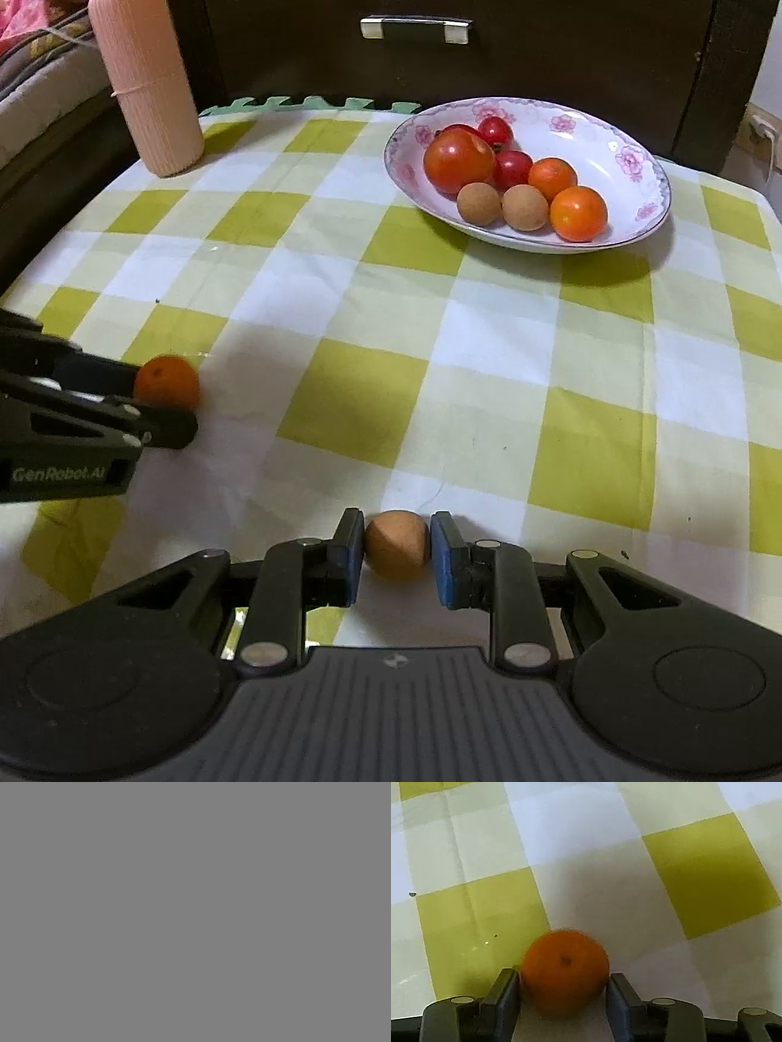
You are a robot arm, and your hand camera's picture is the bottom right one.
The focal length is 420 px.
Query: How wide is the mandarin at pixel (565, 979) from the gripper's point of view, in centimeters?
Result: Approx. 3.2cm.
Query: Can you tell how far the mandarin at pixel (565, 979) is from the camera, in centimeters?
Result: Approx. 14.3cm.
